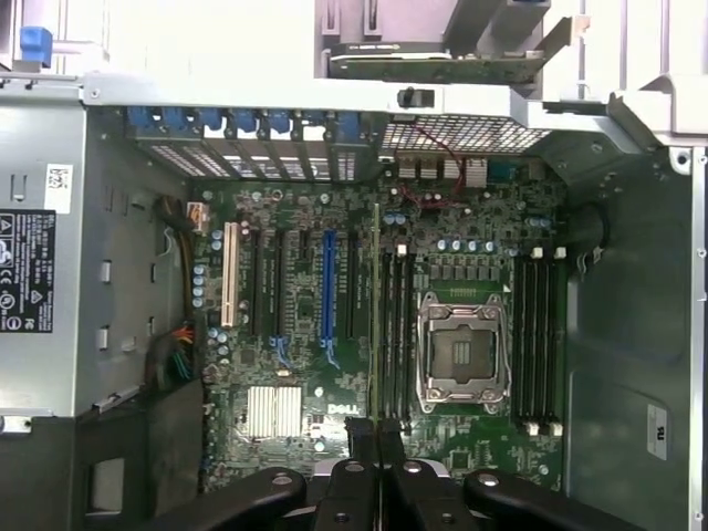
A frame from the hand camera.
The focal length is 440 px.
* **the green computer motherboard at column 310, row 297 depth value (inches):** 14.6
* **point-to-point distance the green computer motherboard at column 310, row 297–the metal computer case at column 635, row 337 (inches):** 9.4
